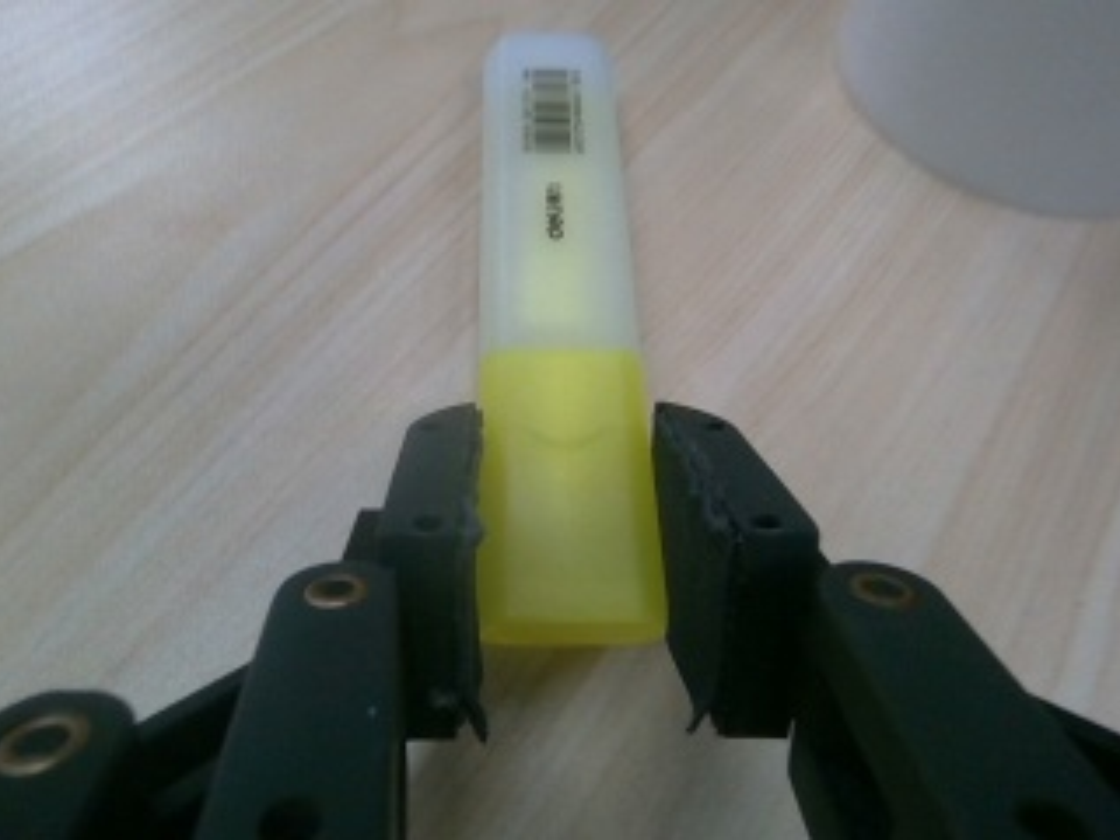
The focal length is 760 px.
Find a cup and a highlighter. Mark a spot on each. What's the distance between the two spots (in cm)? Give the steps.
Cup: at (1030, 89), depth: about 13.8 cm
Highlighter: at (558, 264), depth: about 11.2 cm
Difference across the image: about 9.6 cm
Depth difference = 13.8 - 11.2 = 2.6 cm
Total distance = sqrt(difference across the image^2 + depth difference^2) = sqrt(9.6^2 + 2.6^2) = 9.9 cm
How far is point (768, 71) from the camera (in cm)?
17.1
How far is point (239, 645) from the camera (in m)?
0.108
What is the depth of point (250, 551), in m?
0.114
